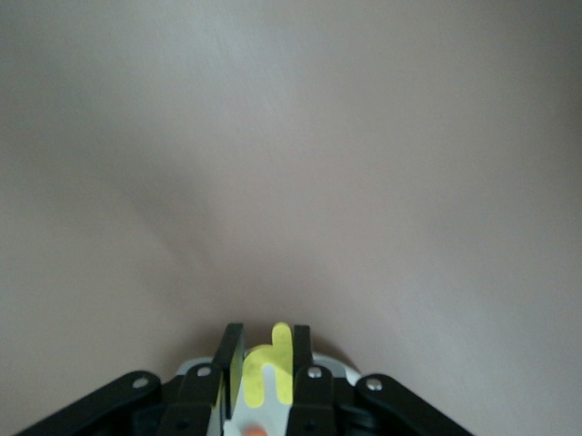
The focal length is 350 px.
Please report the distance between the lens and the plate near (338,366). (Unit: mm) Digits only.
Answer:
249
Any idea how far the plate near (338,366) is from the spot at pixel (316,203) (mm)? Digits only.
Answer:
117
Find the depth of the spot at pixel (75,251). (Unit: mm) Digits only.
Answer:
247
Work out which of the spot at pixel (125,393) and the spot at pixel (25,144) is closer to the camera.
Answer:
spot at pixel (125,393)
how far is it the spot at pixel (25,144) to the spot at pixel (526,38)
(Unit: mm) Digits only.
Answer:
365
